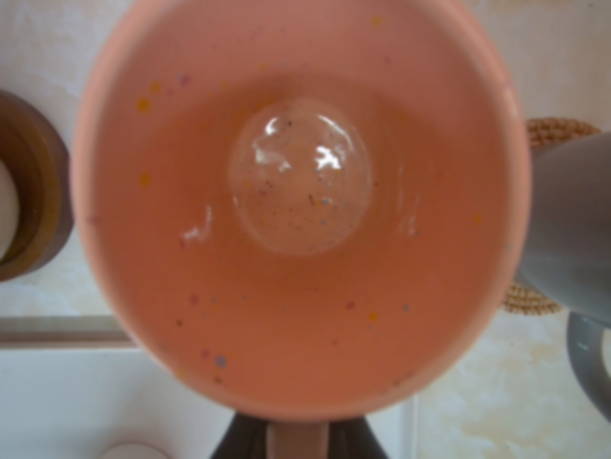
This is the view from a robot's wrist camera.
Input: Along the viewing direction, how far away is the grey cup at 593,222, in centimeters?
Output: Around 9.1 centimetres
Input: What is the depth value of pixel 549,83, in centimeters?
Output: Around 14.7 centimetres
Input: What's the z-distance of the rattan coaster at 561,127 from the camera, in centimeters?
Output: Around 14.7 centimetres
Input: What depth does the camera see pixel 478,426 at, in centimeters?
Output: Around 18.0 centimetres
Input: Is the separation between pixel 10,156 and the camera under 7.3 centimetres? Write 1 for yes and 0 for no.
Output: 0
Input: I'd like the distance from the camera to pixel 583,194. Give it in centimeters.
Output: Around 9.6 centimetres
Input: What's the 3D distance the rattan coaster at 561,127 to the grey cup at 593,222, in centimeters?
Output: Around 8.8 centimetres
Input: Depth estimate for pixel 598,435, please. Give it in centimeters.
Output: Around 18.3 centimetres
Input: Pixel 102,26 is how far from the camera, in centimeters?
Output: Around 13.7 centimetres
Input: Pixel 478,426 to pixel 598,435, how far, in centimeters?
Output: Around 8.0 centimetres
